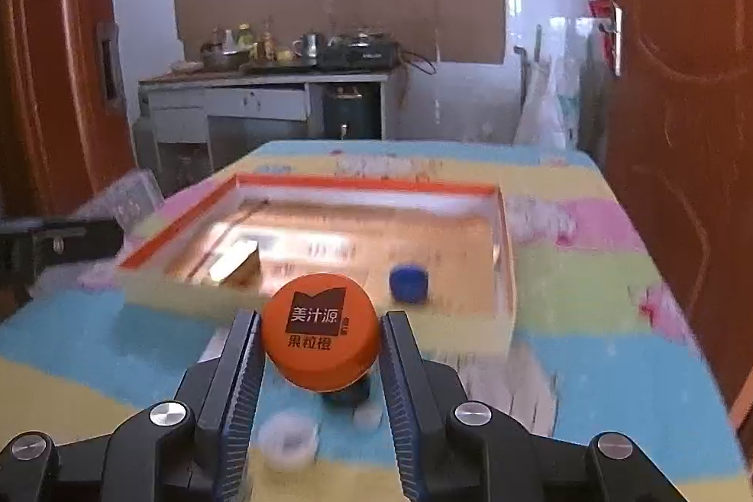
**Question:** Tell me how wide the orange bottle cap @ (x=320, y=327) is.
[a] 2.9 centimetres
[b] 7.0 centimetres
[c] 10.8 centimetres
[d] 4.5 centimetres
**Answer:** [a] 2.9 centimetres

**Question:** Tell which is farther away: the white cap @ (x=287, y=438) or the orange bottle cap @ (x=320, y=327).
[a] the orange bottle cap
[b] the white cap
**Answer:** [b] the white cap

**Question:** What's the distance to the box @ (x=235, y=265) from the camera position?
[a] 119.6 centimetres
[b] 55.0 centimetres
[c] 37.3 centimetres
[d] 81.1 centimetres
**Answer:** [c] 37.3 centimetres

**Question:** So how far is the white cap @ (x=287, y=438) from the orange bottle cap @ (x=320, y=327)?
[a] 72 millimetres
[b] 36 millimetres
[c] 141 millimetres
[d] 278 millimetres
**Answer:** [c] 141 millimetres

